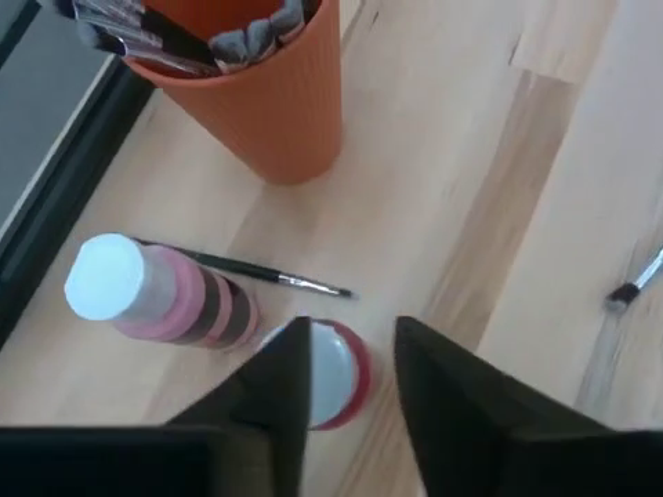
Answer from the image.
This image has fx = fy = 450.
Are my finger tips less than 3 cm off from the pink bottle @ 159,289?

No.

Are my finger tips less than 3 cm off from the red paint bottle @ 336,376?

Yes.

